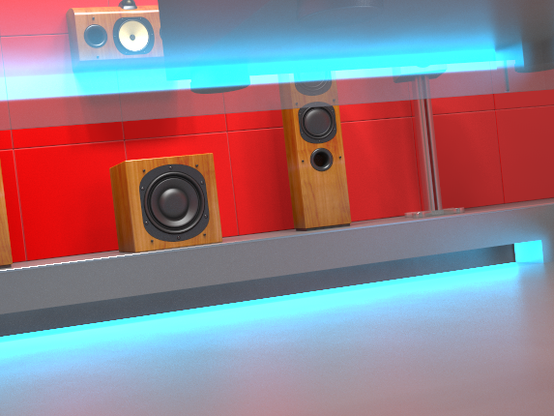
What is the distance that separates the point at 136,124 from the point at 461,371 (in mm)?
2550

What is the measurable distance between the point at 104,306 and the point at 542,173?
8.61ft

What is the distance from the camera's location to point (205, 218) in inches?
143

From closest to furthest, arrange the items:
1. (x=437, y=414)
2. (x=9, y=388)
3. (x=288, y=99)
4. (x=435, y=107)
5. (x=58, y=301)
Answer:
1. (x=288, y=99)
2. (x=437, y=414)
3. (x=9, y=388)
4. (x=58, y=301)
5. (x=435, y=107)

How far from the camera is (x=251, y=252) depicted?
3.29m

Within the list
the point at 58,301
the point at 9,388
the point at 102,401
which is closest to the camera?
the point at 102,401

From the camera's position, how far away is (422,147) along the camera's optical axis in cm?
394

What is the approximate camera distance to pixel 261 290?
3508 millimetres

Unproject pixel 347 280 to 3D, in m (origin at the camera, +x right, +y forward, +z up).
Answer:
(0.30, 3.65, -0.31)

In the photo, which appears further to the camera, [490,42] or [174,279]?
[174,279]

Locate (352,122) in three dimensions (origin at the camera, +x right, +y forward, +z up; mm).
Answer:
(375, 4346, 427)

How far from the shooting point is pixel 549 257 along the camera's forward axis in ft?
12.4

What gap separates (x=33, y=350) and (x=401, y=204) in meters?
2.31

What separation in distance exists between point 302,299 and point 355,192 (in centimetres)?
114

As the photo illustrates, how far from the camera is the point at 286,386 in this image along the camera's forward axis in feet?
5.69

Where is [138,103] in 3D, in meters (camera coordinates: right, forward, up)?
(-0.13, 0.80, 0.10)

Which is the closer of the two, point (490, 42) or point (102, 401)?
point (490, 42)

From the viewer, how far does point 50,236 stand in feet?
12.4

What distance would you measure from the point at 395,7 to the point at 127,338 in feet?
7.65

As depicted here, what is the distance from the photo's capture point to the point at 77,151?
3.84 m

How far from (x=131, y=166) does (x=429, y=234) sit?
4.09 feet

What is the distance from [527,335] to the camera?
2046 mm

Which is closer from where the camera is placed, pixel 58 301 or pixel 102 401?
pixel 102 401
